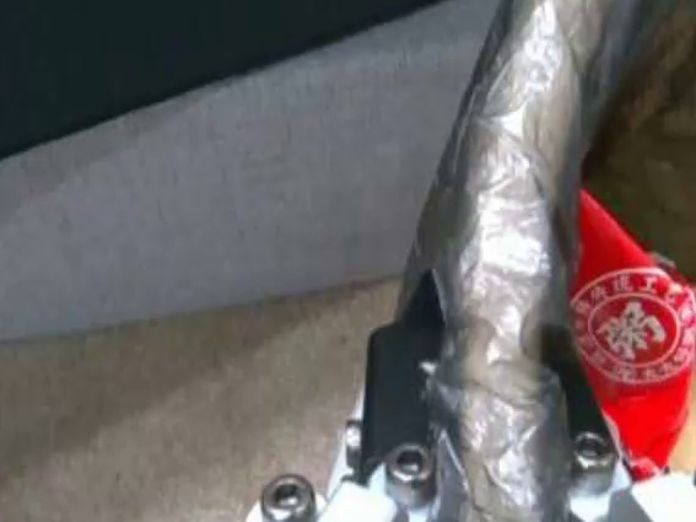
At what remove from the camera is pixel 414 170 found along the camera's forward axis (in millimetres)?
401

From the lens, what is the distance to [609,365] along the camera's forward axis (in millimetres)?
192

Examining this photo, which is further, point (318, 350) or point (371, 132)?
point (318, 350)

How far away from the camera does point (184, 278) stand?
42.3 centimetres

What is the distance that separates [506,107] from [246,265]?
328 mm

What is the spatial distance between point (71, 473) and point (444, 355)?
0.363 m

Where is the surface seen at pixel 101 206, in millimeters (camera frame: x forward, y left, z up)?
(364, 146, 23)

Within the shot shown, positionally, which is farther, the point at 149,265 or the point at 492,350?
the point at 149,265

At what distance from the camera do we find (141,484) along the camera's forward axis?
391 millimetres

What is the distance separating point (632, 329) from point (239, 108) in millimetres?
228

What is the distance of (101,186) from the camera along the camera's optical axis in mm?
354

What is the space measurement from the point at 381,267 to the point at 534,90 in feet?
1.139

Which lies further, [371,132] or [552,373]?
[371,132]

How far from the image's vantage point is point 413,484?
0.090m

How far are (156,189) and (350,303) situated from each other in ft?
0.529

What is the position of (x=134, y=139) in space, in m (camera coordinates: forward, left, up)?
(0.335, 0.116, 0.049)

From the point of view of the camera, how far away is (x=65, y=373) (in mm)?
427

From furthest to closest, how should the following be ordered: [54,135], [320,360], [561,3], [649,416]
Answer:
[320,360], [54,135], [649,416], [561,3]

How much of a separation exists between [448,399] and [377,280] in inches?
14.72

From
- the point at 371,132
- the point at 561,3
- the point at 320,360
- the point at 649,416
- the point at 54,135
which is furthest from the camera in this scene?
the point at 320,360

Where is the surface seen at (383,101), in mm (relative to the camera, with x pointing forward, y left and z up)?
(357, -21, 70)

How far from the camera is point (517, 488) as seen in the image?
0.286ft

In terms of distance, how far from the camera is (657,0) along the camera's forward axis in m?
0.134
